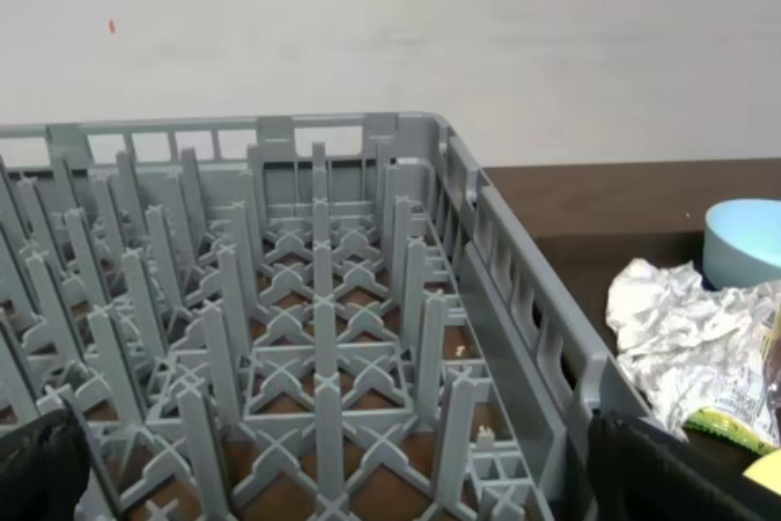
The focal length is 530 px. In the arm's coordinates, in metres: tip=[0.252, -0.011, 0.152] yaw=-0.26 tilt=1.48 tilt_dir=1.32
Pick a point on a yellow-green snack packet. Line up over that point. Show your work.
Yellow-green snack packet: pixel (721, 430)
Spot straight below the gripper: below the picture
Offset right in the picture ≈ 0.202 m
Offset up in the picture ≈ 0.125 m
Picture right, in the arm's axes = (cos(yaw), sin(yaw)) = (cos(-0.26), sin(-0.26)) = (0.966, -0.257)
Picture up, in the arm's axes = (-sin(yaw), cos(yaw)) = (0.257, 0.966)
Move = offset right × picture right + offset up × picture up = 0.202 × (0.966, -0.257) + 0.125 × (0.257, 0.966) = (0.227, 0.069) m
New position = tip + move = (0.252, -0.011) + (0.227, 0.069) = (0.479, 0.058) m
Distance to move = √(0.227² + 0.069²) = 0.237 m
Lined up before the move (within 0.02 m)? 0.237 ≥ 0.02, so no
